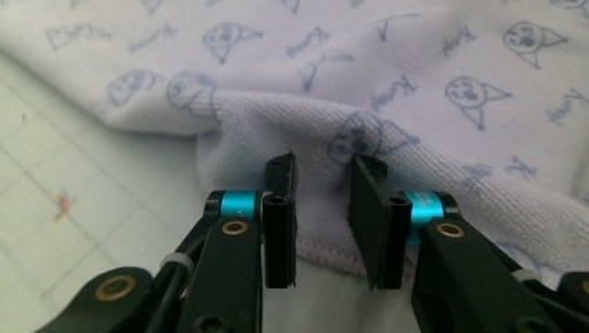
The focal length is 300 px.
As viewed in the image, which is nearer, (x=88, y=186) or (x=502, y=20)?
(x=88, y=186)

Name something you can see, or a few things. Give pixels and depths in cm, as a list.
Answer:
- stitched hem (327, 253): 8.8 cm

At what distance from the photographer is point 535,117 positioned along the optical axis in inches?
4.80

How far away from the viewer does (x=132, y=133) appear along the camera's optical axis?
122mm

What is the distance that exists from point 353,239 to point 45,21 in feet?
0.630

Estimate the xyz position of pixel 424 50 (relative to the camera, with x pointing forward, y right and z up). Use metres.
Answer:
(0.145, 0.063, 0.056)

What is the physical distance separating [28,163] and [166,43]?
0.079 metres

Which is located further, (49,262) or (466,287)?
(49,262)

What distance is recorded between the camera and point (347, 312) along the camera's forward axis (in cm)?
9.6

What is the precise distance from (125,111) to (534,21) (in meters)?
0.206

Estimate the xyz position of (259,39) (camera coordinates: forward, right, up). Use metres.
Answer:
(0.150, -0.018, 0.064)

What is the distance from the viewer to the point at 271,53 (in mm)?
144

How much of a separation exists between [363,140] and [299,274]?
49 mm

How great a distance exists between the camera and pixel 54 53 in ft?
0.473

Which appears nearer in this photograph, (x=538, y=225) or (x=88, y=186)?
(x=538, y=225)

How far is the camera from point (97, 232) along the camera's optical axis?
108 mm

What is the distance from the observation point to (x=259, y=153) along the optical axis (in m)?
0.095

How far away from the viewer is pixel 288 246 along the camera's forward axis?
0.075 metres
